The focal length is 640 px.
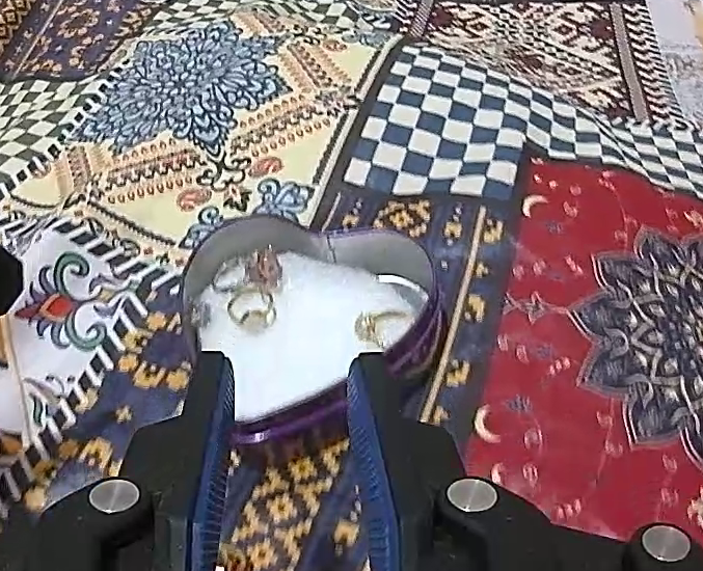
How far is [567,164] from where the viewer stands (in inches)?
12.61

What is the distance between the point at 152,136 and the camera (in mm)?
329

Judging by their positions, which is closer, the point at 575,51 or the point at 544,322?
the point at 544,322

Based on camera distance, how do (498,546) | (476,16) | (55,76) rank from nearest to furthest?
(498,546), (55,76), (476,16)

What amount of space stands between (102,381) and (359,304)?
11.4 cm

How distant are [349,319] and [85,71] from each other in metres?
0.367

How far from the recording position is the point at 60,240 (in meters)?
0.283

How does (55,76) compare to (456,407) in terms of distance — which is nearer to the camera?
(456,407)

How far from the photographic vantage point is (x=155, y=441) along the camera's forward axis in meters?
0.092

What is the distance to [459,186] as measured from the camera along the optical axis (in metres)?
0.306

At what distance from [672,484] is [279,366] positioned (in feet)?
0.492

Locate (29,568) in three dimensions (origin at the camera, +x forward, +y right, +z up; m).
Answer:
(0.064, -0.037, -0.035)

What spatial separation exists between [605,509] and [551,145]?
20.7 cm

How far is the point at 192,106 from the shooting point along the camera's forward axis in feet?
1.119

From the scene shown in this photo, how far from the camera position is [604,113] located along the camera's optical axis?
408mm

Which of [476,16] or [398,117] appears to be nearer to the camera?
[398,117]

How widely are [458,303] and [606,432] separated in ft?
0.274

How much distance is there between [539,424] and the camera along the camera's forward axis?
0.737ft

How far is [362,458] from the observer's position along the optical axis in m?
0.104

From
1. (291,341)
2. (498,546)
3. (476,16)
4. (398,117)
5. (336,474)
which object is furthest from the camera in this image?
(476,16)

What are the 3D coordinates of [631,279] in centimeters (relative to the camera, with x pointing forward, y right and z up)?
(25.9, 12.1, 0.0)

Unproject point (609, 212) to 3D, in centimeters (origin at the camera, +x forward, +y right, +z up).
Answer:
(28.7, 12.3, 3.2)

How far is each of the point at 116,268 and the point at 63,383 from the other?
6.4cm
